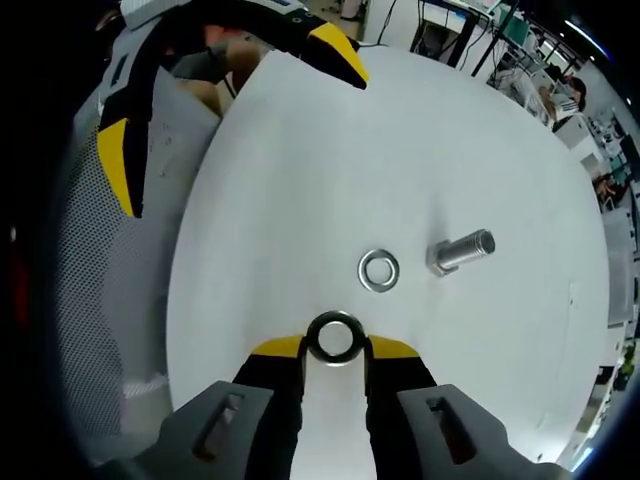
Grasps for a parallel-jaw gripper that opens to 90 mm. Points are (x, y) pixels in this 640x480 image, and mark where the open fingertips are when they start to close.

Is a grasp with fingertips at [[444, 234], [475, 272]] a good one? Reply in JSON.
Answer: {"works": true}

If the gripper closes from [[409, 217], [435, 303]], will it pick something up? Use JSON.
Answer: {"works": false, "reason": "misses"}

